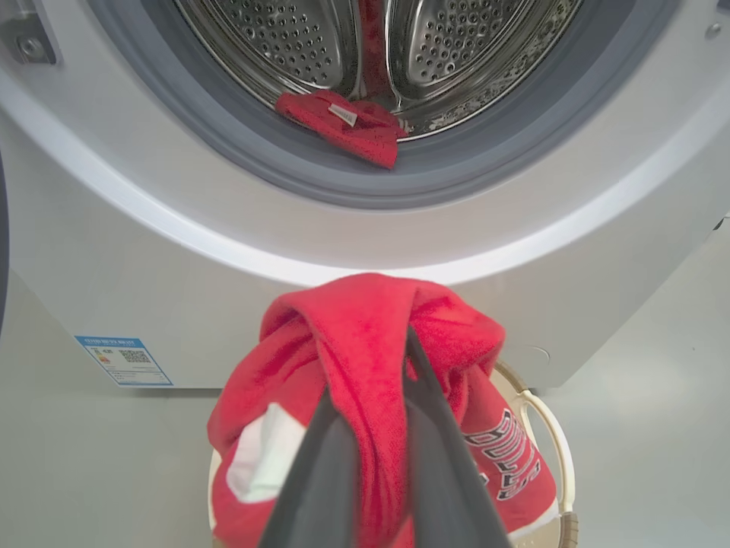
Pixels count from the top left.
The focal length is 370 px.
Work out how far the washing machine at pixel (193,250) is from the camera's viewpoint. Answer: Around 26.8 cm.
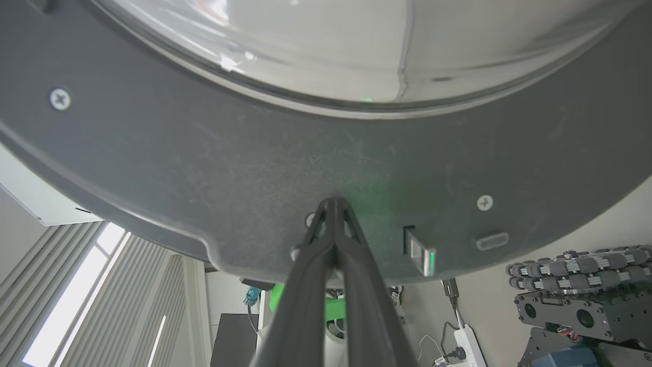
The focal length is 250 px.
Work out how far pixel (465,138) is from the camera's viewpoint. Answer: Around 11.1 cm.
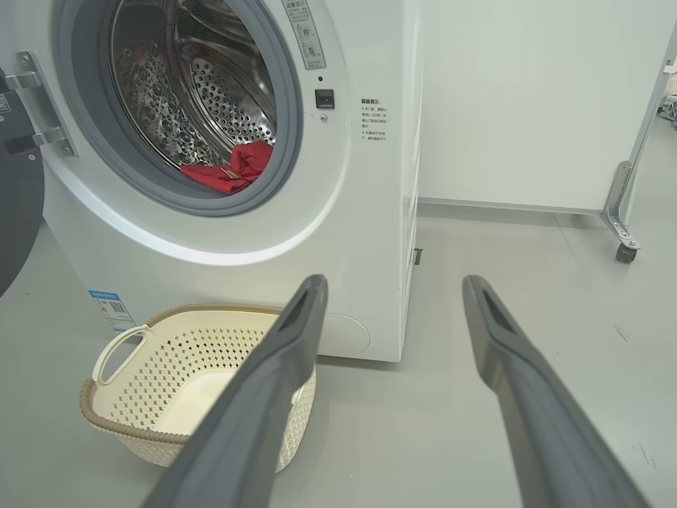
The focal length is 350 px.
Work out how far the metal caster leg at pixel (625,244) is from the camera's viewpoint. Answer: Around 77.1 cm.
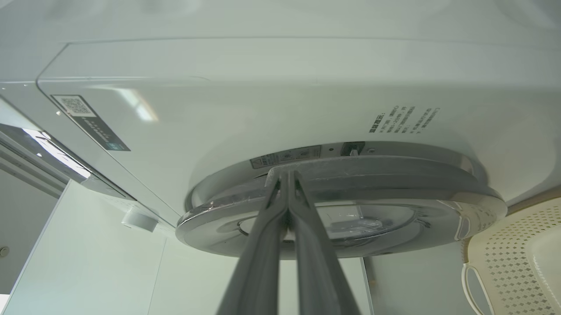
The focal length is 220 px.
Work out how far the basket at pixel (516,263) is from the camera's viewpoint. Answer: Around 36.4 cm.
